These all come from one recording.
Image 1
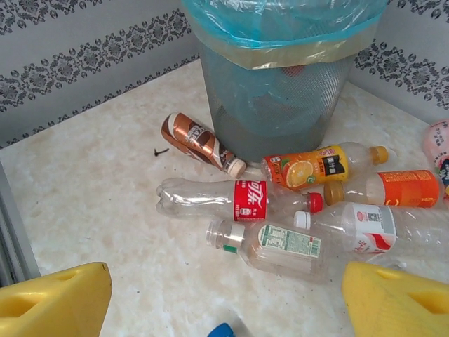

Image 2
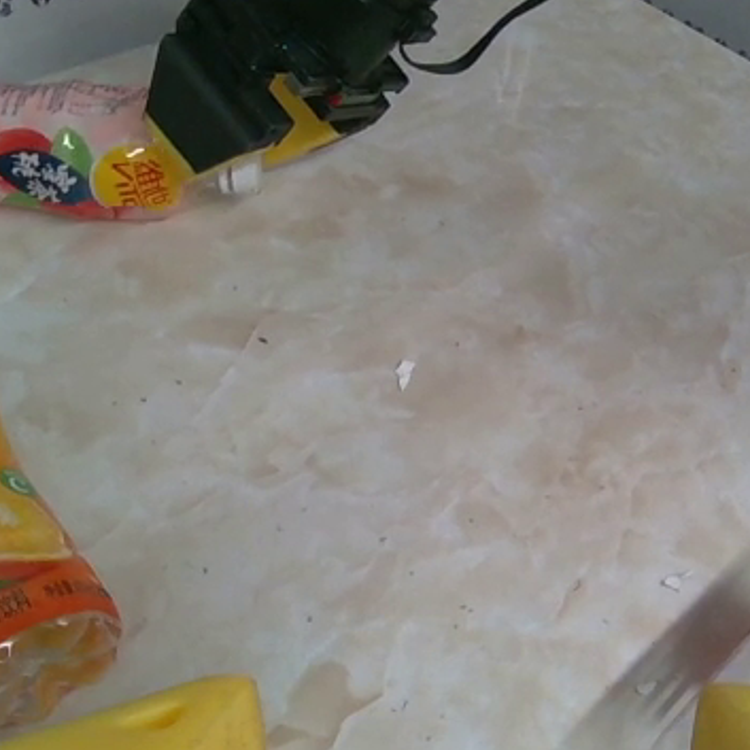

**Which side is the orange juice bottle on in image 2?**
Left

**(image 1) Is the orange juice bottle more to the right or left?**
Right

